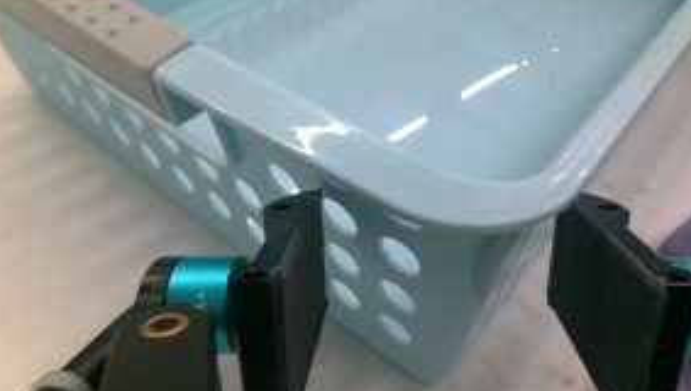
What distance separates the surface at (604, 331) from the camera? Close to 8.0 centimeters.
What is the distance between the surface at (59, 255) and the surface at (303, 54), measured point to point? The distance is about 12.7 centimeters.
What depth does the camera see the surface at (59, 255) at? Somewhere near 16.5 centimeters.
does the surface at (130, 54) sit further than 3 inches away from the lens Yes
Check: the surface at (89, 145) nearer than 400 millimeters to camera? Yes
